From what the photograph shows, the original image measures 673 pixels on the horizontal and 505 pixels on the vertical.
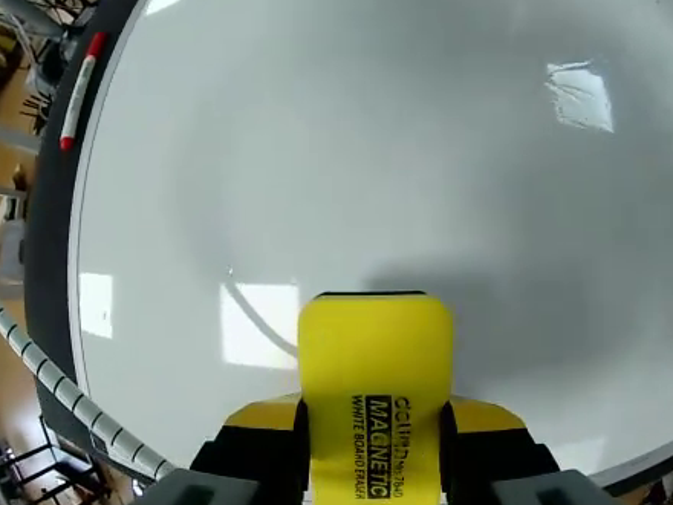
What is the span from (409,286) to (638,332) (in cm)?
15.4

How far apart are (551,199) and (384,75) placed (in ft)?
0.39

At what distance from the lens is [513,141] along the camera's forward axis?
151 millimetres

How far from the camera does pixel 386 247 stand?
0.522 ft

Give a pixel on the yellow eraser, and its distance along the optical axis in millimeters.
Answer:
(375,377), 90 millimeters

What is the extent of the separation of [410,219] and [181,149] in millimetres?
151

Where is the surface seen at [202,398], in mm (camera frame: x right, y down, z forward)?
(-84, 87, 171)

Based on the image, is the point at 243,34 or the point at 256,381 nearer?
the point at 256,381

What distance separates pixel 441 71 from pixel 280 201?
0.12 meters

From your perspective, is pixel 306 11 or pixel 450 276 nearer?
pixel 450 276

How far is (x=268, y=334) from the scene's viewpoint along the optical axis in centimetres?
16.6

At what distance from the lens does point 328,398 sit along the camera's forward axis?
0.09 metres

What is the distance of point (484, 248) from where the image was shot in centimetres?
15.1

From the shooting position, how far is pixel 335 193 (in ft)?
0.54

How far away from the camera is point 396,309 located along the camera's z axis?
0.09 m

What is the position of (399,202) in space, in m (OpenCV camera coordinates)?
(0.032, -0.025, 0.160)

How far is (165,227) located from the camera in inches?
7.19
